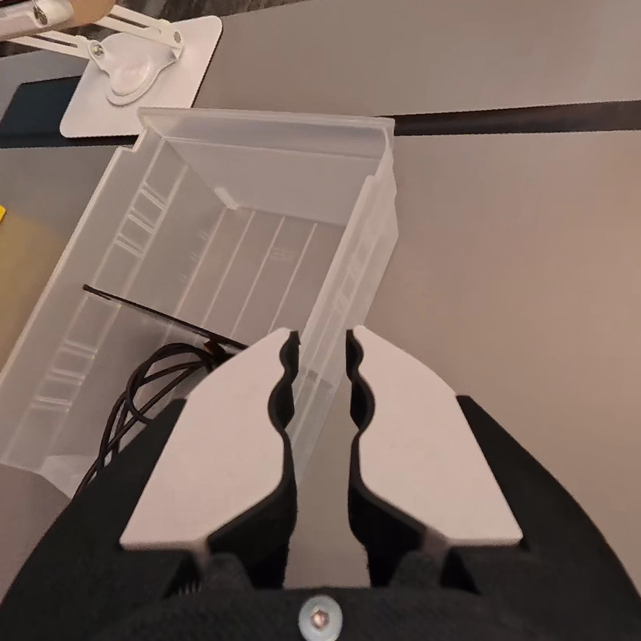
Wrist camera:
[INFO] camera range to the paper stand @ x=138, y=63 (mm): 514
[INFO] camera depth of the grey table @ x=560, y=293 (mm): 251
[INFO] camera-to-point at x=223, y=99 distance (mm): 447
[INFO] the point at x=619, y=62 z distance from camera (mm): 293
[INFO] spatial distance the paper stand @ x=138, y=63 to the point at x=223, y=99 (mm): 159
[INFO] the point at x=73, y=428 or the point at x=38, y=239 farther away: point at x=38, y=239
[INFO] nearer item, the point at x=157, y=22 vs the point at x=170, y=481: point at x=170, y=481
